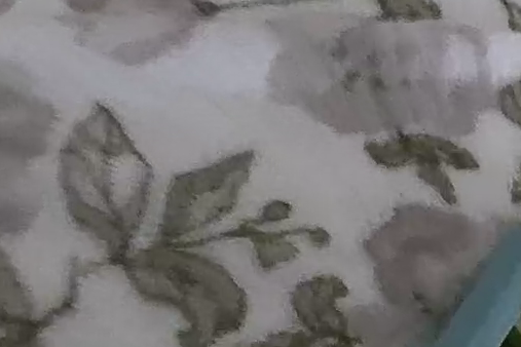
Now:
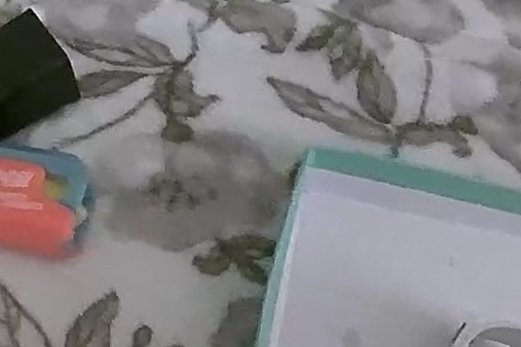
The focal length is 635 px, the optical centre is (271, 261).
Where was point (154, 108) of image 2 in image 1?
out of view
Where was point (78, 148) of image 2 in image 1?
out of view
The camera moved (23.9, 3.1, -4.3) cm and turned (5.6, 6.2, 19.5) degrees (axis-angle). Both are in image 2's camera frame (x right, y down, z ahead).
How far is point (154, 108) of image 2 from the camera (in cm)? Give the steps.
In image 1: out of view, so can't triangulate
Estimated depth ≈ 27.1 cm
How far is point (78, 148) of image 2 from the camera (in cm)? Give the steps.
In image 1: out of view, so can't triangulate
Estimated depth ≈ 26.0 cm
